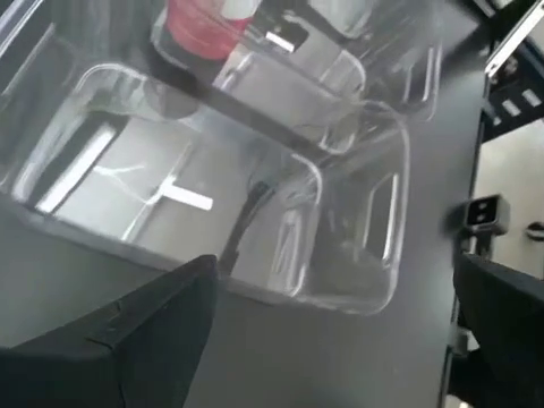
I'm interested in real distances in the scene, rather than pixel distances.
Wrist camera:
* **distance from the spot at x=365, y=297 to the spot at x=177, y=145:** 7.9 inches
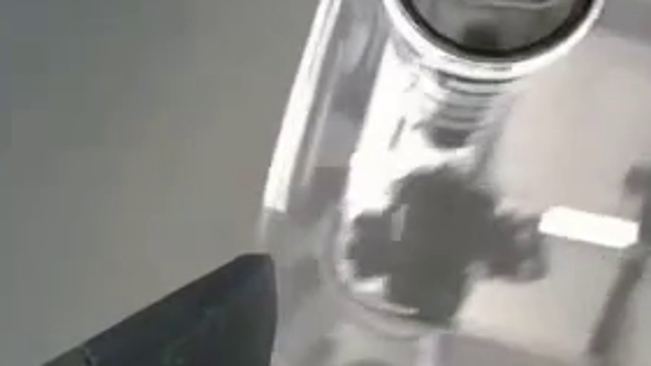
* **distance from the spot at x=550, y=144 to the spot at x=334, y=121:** 3.9 inches
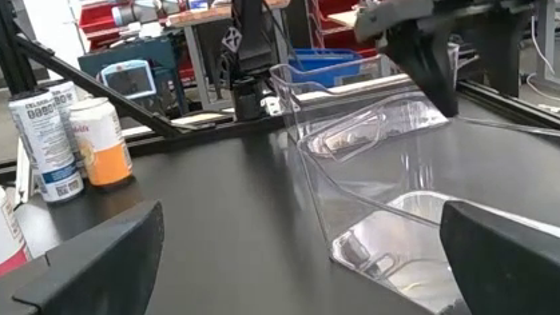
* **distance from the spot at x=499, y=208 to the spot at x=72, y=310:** 16.6 inches
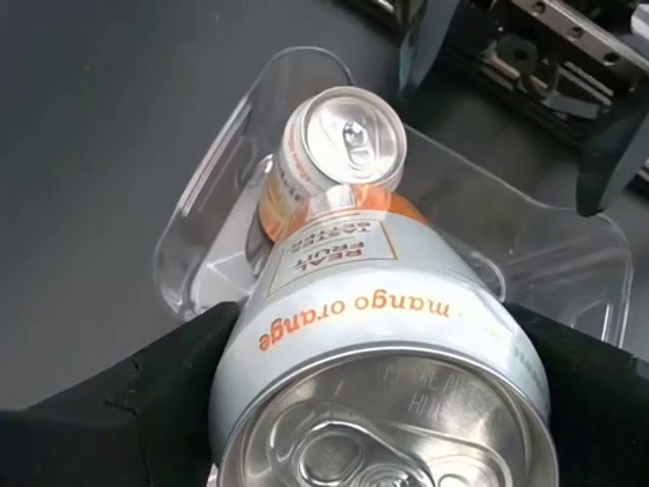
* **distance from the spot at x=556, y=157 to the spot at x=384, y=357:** 16.8 inches
